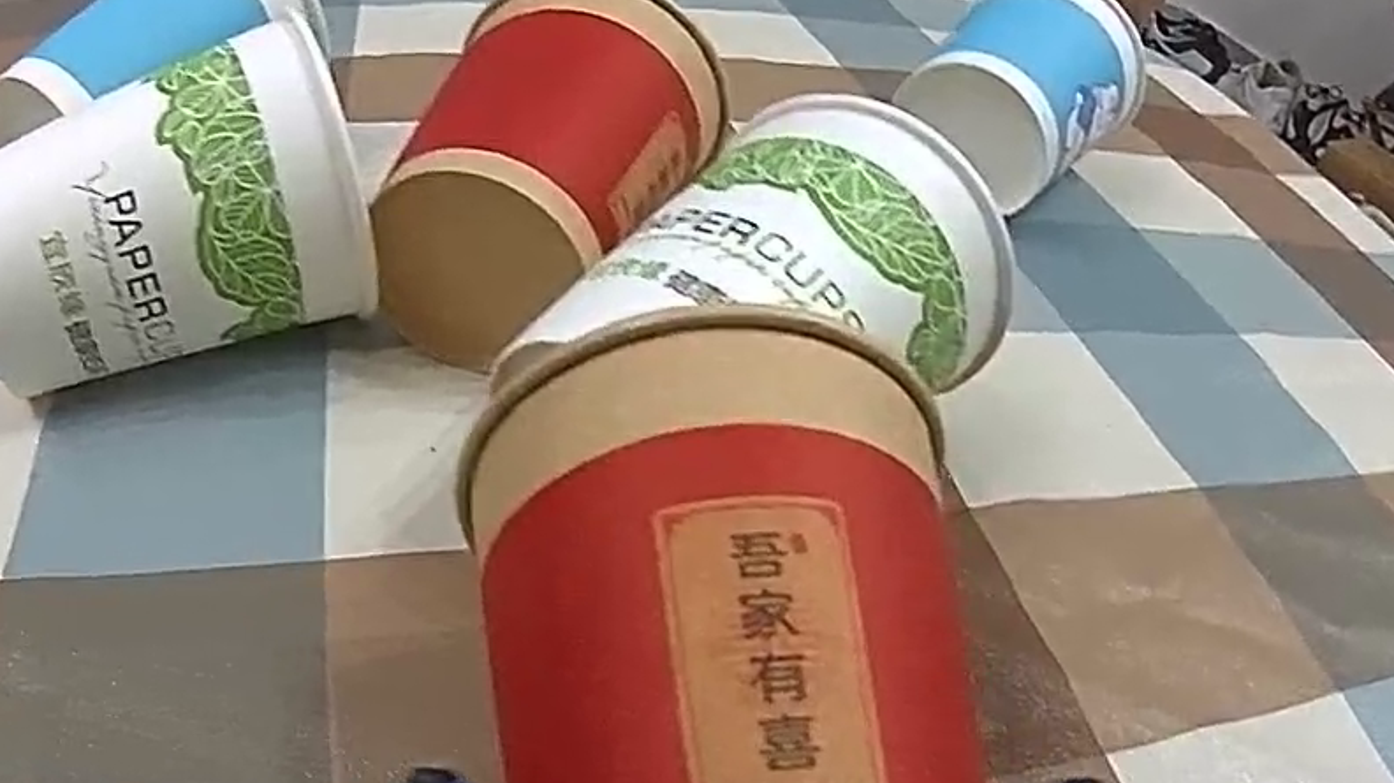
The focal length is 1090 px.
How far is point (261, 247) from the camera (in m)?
0.19
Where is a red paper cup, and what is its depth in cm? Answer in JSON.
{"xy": [727, 648], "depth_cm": 11.2}
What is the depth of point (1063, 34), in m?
0.32
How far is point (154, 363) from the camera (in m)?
0.22
